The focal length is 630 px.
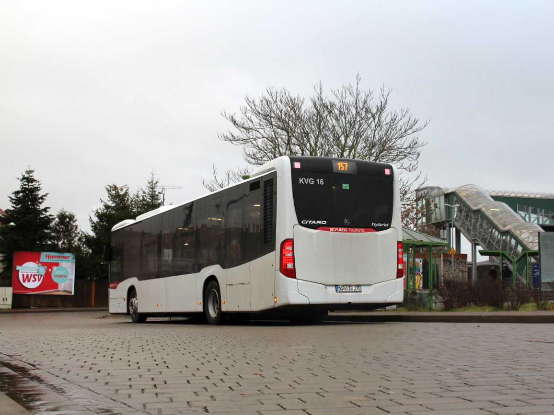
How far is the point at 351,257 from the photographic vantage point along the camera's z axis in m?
12.9

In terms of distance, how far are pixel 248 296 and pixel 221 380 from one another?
7.65m

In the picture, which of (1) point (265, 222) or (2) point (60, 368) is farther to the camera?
(1) point (265, 222)

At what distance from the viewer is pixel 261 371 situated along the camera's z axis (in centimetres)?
634

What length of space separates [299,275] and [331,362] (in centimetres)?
554

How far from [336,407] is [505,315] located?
10.2m

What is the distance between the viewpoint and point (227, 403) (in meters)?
4.68

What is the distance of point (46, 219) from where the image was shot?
158 ft

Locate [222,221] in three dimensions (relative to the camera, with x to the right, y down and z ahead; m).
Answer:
(-1.29, 0.33, 14.82)

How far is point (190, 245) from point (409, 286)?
31.9ft

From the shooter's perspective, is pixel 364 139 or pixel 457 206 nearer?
pixel 364 139

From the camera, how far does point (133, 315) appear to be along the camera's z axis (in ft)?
66.4

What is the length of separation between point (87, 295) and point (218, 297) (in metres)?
35.3

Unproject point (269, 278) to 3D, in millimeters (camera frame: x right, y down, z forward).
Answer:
(-161, 1448, 12781)

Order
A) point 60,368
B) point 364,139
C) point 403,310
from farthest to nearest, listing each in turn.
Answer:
1. point 364,139
2. point 403,310
3. point 60,368

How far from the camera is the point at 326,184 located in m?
13.1

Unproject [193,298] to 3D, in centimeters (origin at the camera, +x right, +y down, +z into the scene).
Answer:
(-215, 234, 1612)

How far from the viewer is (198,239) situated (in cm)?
1590

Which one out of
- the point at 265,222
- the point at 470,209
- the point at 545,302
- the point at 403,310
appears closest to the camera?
the point at 265,222

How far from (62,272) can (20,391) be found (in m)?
40.8

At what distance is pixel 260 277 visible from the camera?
42.9 ft

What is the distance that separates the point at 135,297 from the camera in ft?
66.4

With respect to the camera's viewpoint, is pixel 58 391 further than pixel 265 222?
No
